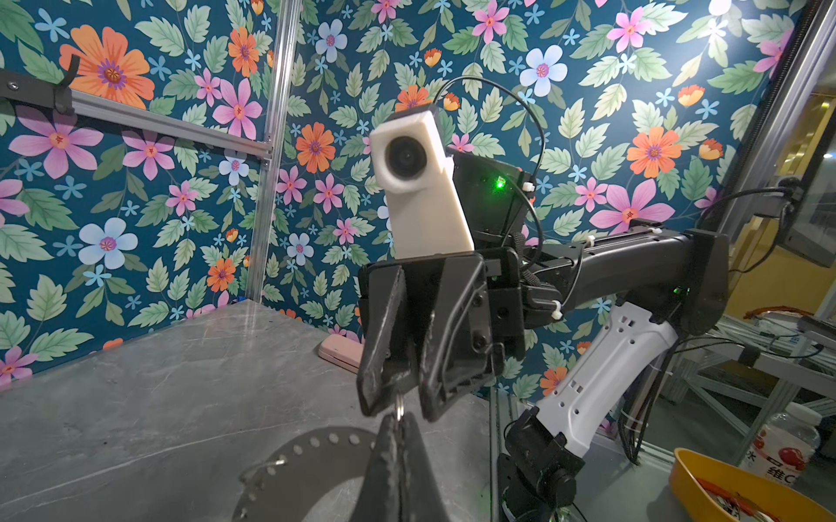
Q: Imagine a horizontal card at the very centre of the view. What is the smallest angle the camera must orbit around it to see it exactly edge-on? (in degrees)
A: 12 degrees
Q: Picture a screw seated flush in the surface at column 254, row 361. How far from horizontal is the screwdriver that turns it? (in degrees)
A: 90 degrees
